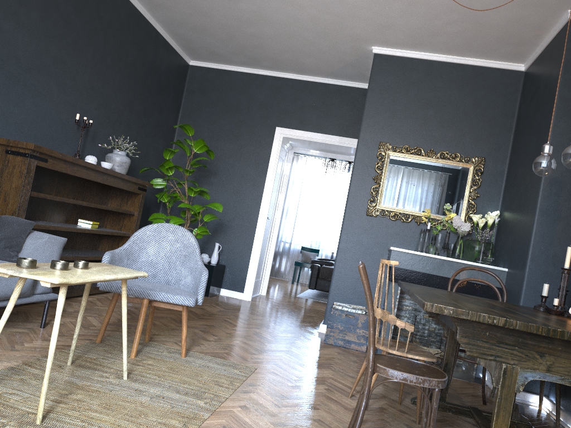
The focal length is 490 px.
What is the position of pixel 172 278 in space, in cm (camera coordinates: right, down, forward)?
(-75, 38, 329)

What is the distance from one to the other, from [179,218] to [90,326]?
202 centimetres

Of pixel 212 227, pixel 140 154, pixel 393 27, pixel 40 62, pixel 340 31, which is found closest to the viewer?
pixel 40 62

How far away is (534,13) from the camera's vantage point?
155 inches

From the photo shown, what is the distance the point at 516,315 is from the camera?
6.67 ft

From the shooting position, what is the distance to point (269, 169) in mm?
6401

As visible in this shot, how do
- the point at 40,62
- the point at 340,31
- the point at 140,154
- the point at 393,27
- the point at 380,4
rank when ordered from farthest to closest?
the point at 140,154 → the point at 340,31 → the point at 393,27 → the point at 380,4 → the point at 40,62

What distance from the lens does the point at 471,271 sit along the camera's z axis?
14.1ft

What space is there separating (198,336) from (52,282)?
2.07 m

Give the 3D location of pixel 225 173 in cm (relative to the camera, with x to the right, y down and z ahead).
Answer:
(-79, -65, 653)

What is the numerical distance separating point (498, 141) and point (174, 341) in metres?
3.62

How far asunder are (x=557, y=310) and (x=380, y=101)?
2987mm

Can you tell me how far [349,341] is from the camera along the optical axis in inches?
174

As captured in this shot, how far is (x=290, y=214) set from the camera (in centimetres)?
1096

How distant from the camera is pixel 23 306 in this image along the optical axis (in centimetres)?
364

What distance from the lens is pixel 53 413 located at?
1939 mm

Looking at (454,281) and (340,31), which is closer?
(454,281)

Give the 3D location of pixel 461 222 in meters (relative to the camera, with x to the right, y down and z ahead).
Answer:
(1.61, 0.01, 4.53)

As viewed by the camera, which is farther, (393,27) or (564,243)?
(393,27)

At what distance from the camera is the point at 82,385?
2.29 metres

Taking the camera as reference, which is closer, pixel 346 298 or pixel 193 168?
pixel 346 298

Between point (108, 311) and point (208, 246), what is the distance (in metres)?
3.45

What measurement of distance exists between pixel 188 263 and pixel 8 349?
112cm
